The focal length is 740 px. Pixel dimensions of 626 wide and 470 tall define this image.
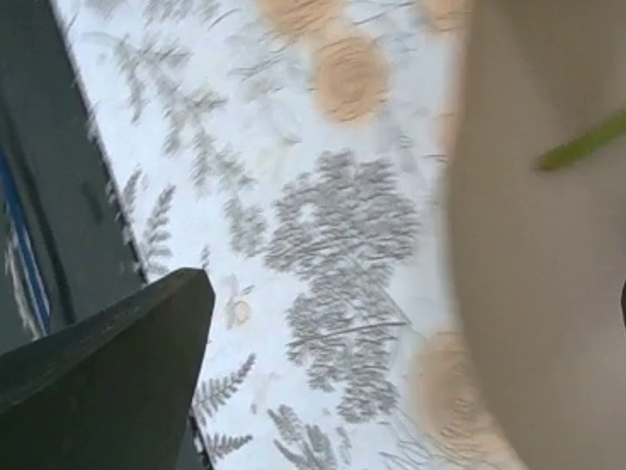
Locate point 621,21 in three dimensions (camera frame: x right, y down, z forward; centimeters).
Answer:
(8.1, -5.6, 18.0)

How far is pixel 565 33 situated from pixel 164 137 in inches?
6.25

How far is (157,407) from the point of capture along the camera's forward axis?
0.416 feet

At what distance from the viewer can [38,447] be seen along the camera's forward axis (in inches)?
3.57

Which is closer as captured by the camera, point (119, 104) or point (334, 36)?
point (334, 36)

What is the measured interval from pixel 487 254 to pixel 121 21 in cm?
18.2

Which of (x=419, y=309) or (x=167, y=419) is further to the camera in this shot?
(x=419, y=309)

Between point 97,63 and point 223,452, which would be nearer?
point 223,452

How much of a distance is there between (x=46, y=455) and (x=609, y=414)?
14.5 centimetres

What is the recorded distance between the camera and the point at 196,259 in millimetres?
279

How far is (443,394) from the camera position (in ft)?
0.713

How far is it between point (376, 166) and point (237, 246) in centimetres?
6.4

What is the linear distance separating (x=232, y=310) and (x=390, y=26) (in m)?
0.113

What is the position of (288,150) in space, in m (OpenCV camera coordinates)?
(-0.008, -0.029, 0.252)

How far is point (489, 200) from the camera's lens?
0.206m

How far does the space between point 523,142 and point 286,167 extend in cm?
8.5

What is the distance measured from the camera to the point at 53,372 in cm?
9.6

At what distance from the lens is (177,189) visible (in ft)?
0.932

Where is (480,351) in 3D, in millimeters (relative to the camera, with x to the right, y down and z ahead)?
(49, 34, 210)

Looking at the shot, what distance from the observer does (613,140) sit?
0.601 feet

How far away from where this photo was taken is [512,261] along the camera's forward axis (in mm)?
202

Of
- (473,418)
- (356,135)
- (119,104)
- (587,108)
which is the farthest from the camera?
(119,104)

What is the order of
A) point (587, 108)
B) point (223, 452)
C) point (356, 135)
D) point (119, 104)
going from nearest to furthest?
point (587, 108) < point (356, 135) < point (223, 452) < point (119, 104)
